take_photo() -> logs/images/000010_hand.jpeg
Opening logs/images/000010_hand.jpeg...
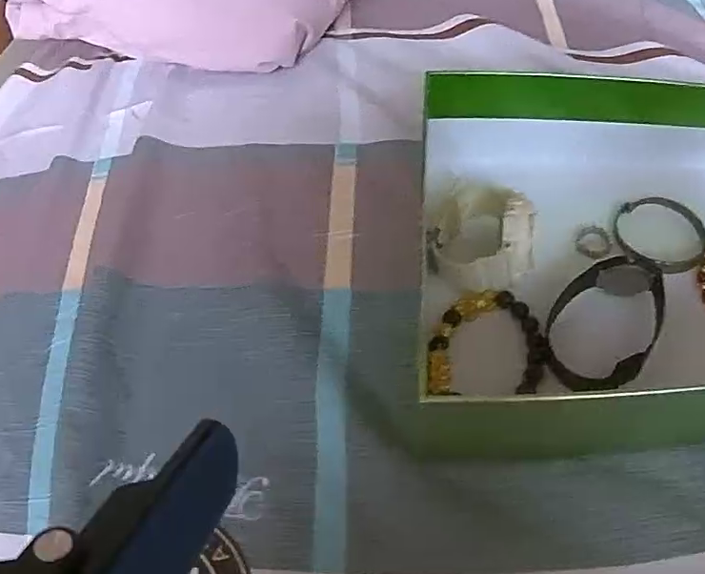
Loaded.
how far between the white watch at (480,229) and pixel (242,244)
5.7 inches

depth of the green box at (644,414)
8.3 inches

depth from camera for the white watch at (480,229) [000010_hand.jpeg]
12.5 inches

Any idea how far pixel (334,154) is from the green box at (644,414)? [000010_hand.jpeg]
10.5 inches

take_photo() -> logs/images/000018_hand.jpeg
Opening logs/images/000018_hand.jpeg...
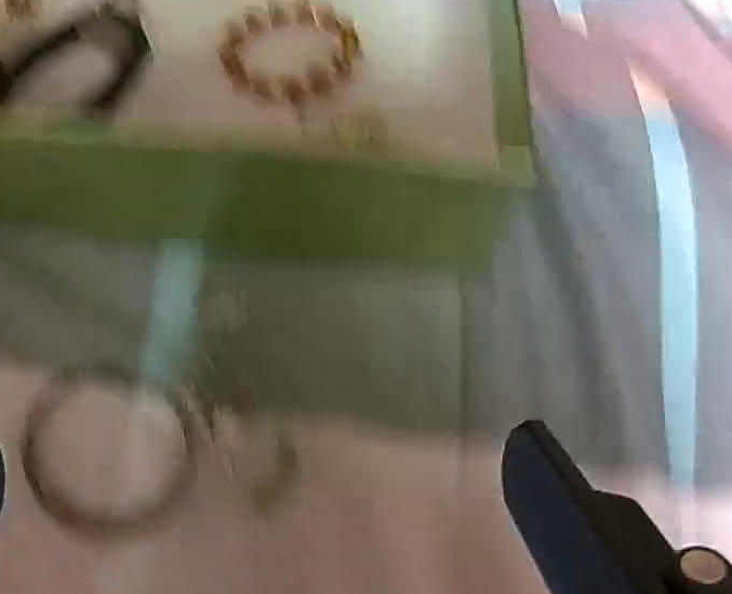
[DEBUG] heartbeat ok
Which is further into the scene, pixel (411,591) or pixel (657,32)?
pixel (657,32)

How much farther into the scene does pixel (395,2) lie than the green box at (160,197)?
3.8 inches

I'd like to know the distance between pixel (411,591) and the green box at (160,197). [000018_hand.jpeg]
6.0 inches

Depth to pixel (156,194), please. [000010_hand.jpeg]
15.2 inches

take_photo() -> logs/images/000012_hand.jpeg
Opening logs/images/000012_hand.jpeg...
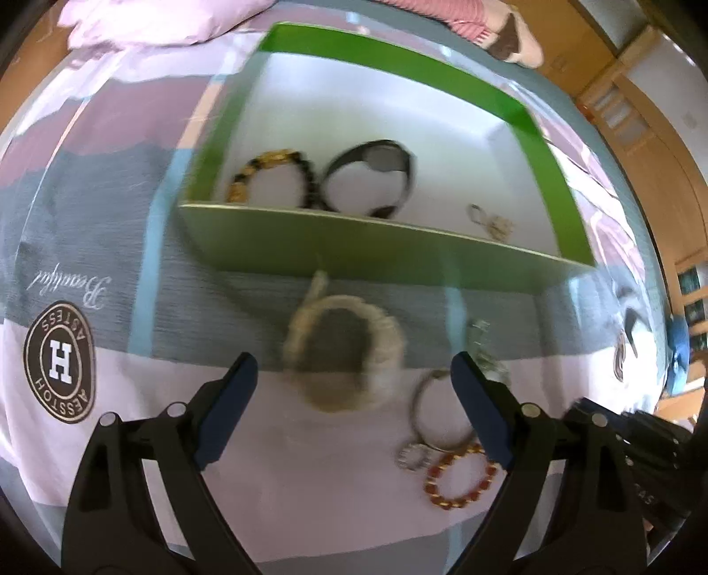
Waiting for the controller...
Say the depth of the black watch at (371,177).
7.8 inches

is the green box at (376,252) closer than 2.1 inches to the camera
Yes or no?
no

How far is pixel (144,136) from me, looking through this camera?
6.1 inches

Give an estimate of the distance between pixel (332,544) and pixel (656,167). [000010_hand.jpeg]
12.2 inches

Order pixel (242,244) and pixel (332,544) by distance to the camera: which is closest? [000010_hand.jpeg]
pixel (332,544)

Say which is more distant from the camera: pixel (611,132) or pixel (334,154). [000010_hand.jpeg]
pixel (334,154)

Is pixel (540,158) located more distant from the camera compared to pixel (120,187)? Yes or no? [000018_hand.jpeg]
yes

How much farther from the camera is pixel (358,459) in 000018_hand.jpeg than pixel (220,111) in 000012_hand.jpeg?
4.6 inches

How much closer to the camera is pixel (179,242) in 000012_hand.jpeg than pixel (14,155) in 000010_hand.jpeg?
11.7 inches

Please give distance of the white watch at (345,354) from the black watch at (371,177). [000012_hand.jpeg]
5.2 inches

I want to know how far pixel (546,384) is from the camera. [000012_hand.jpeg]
7.6 inches

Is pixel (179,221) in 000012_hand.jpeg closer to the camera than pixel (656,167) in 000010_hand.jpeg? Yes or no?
yes

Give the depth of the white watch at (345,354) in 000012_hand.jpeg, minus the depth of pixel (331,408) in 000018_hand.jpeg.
-2.6 inches

